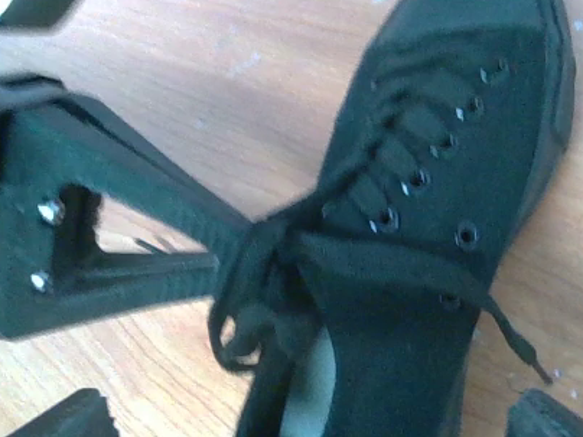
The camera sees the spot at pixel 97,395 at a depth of 3.4 inches.
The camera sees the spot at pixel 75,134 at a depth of 5.9 inches.
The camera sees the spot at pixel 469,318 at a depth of 6.9 inches.
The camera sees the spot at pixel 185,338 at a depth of 10.2 inches.
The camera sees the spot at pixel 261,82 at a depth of 12.1 inches.
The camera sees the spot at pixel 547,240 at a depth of 8.1 inches.
